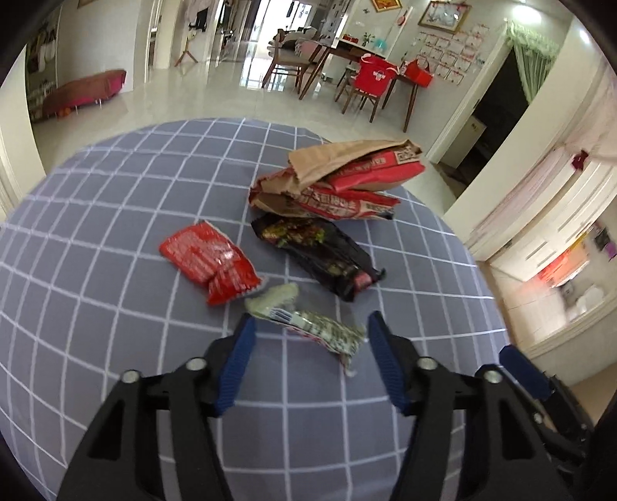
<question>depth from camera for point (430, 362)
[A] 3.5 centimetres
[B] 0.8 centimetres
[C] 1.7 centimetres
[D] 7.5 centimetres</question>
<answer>[D] 7.5 centimetres</answer>
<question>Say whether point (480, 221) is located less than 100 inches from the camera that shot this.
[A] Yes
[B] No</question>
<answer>[A] Yes</answer>
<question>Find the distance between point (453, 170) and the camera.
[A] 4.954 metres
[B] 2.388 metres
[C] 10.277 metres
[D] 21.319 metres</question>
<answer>[B] 2.388 metres</answer>
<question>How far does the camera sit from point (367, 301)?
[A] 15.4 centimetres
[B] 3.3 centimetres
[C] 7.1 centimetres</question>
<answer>[A] 15.4 centimetres</answer>
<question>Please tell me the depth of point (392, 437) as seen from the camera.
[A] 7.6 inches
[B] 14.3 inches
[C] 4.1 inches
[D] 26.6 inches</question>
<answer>[C] 4.1 inches</answer>
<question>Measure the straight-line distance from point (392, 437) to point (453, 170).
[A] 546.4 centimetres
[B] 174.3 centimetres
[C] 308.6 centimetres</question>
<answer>[C] 308.6 centimetres</answer>
